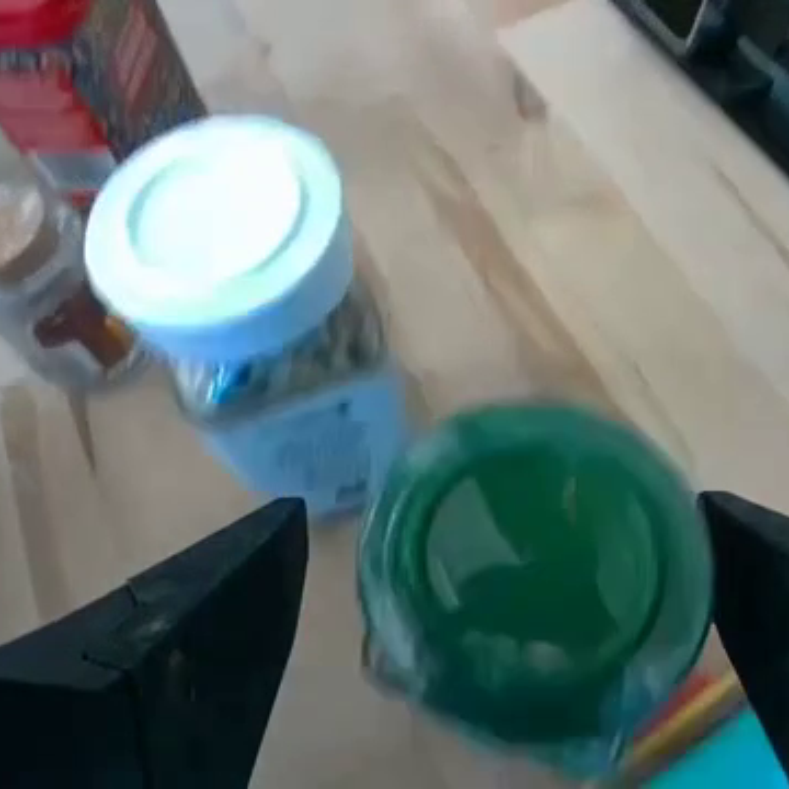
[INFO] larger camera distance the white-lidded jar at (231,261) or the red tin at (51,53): the red tin
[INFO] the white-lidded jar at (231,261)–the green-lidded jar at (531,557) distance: 7 centimetres
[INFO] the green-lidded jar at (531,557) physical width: 5 centimetres
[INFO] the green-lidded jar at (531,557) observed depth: 9 centimetres
